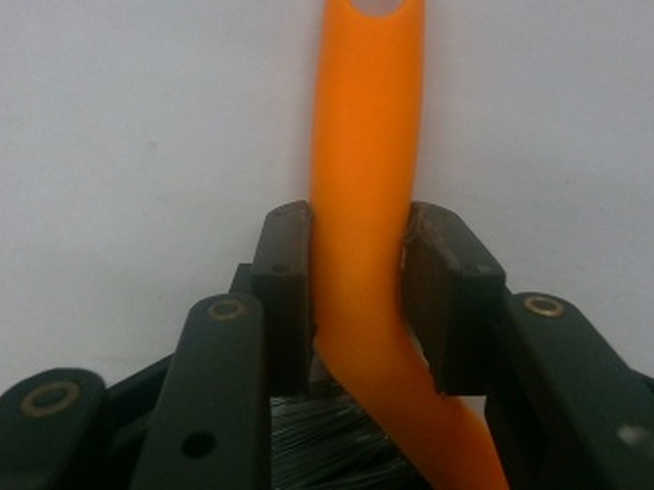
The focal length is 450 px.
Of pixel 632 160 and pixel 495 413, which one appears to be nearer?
pixel 495 413

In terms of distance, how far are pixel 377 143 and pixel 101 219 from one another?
0.071 m

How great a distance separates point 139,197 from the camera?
11.1 cm

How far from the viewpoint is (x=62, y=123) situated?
0.114 m

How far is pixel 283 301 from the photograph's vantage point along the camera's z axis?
0.237ft

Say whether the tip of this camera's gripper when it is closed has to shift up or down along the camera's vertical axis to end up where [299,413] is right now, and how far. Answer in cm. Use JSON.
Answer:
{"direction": "down", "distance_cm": 2.9}

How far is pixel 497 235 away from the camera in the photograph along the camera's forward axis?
108 mm

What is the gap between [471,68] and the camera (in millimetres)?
114

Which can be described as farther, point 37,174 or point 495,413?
point 37,174

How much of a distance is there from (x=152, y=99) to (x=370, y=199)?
0.066 meters

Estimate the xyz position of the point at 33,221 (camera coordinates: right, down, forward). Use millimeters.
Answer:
(-74, -6, 111)

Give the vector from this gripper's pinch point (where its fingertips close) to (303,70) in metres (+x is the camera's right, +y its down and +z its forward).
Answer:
(-0.015, -0.052, 0.003)

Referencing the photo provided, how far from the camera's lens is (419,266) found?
0.085 metres

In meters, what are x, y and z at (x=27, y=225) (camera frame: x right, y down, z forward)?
(-0.075, -0.005, 0.111)

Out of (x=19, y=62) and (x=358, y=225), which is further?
(x=19, y=62)

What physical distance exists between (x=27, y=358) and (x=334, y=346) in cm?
7.6

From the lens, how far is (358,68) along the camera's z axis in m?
0.090

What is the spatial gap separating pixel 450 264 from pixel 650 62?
0.089 meters

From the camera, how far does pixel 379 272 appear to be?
9.0 cm

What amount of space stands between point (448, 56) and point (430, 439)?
9.2 centimetres

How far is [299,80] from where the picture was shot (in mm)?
115

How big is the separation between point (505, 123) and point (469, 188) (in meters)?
0.020

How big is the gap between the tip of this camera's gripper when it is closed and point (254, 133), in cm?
4.4

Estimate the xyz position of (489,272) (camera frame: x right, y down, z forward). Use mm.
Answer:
(26, 4, 71)

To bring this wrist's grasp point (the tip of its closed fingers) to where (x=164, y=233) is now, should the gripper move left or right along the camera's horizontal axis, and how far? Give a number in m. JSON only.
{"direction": "left", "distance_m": 0.049}
